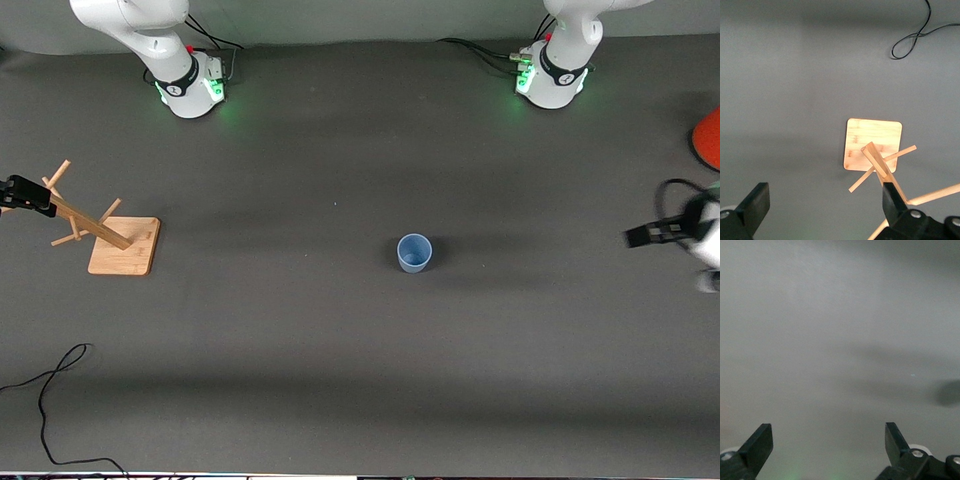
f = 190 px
what's the gap in depth from the point at [720, 212] to the point at [906, 13]
Answer in inches. -> 16.5
Give me the range from the camera to the point at [820, 94]. Answer in inches. -> 22.0
Depth of the point at [749, 220] from the viewer, in inches? -> 4.6
What distance is the point at [901, 131] from the camera at, in inches? -> 23.0
Is distance camera to the point at [816, 104] smaller than 10 in? Reply YES or NO. -> NO
What's the distance to the point at [851, 195] from the camera position, in inches? -> 24.4
